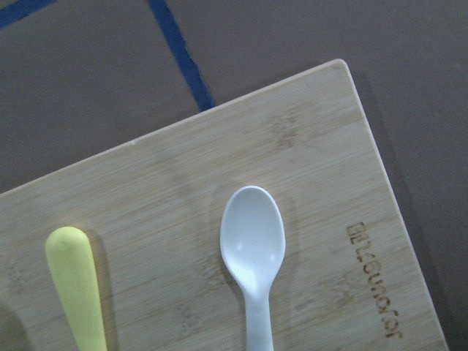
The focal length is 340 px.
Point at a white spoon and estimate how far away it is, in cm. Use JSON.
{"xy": [252, 230], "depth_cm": 18.1}
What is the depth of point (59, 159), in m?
0.196
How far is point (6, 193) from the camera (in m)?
0.183
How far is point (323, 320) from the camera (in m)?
0.190
